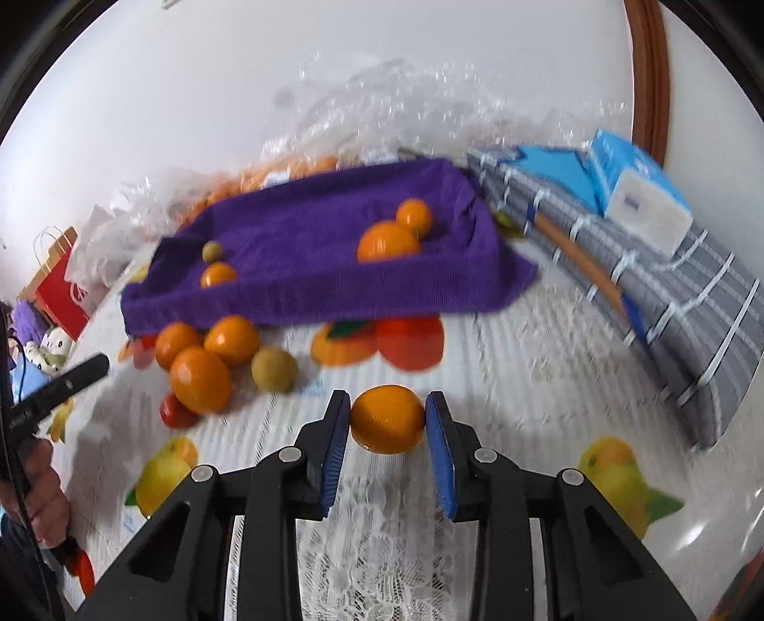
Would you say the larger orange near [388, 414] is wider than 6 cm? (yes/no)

No.

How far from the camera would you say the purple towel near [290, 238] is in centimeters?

28.1 cm.

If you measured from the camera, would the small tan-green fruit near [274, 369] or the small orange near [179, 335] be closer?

The small tan-green fruit.

